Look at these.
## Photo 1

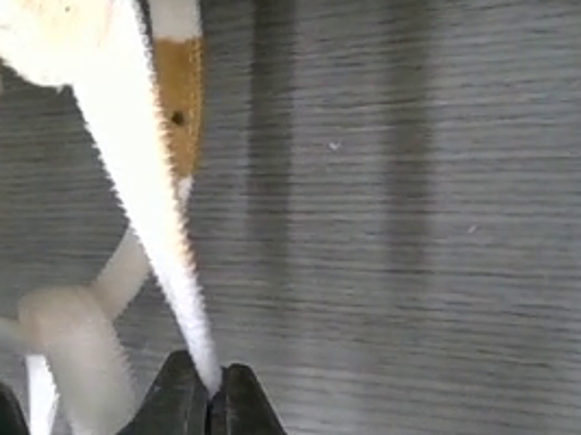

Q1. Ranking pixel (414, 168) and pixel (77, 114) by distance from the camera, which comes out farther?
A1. pixel (77, 114)

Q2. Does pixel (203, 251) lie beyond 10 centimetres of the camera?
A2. Yep.

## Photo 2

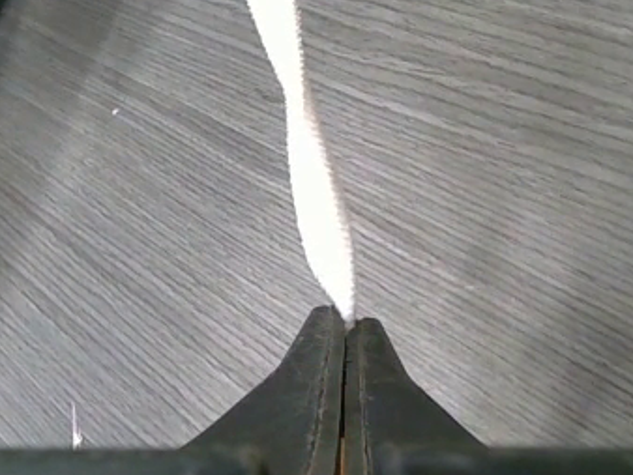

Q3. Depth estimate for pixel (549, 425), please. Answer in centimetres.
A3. 17.6

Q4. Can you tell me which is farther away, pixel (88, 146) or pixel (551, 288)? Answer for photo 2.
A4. pixel (88, 146)

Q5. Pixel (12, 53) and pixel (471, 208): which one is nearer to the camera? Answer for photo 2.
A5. pixel (471, 208)

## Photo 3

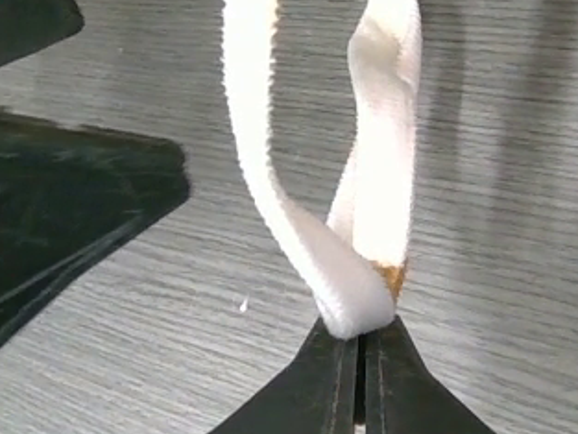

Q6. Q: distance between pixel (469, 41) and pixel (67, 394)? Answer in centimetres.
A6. 20.1

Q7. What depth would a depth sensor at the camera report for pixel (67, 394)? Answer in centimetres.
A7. 28.7

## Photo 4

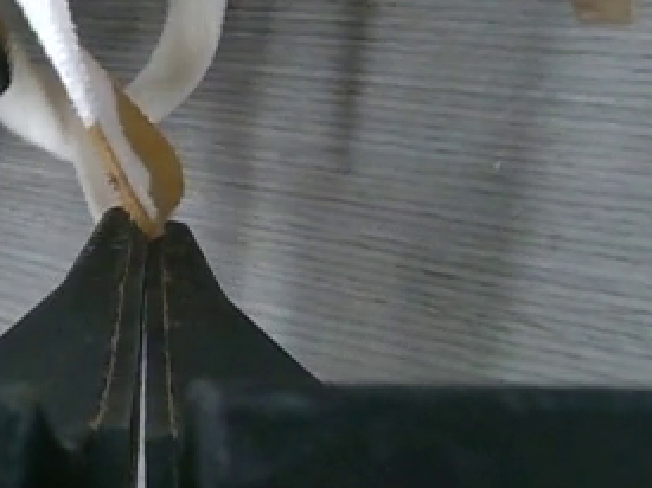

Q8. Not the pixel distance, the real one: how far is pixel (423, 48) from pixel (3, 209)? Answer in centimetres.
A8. 10.8

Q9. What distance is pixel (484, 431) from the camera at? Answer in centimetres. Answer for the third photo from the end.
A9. 18.6

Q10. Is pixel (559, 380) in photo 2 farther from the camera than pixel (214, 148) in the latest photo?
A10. Nope.

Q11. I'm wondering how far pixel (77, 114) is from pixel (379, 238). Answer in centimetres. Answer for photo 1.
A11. 9.6

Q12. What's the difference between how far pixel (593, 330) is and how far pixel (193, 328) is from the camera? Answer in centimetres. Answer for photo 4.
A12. 8.7

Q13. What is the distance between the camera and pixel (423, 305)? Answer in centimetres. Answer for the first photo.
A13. 19.3

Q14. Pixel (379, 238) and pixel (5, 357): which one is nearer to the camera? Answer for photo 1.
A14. pixel (379, 238)

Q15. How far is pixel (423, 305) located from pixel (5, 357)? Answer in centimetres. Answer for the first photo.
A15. 12.8

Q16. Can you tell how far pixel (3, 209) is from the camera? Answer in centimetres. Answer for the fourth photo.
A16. 22.1

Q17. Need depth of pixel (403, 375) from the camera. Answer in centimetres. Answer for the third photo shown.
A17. 10.3

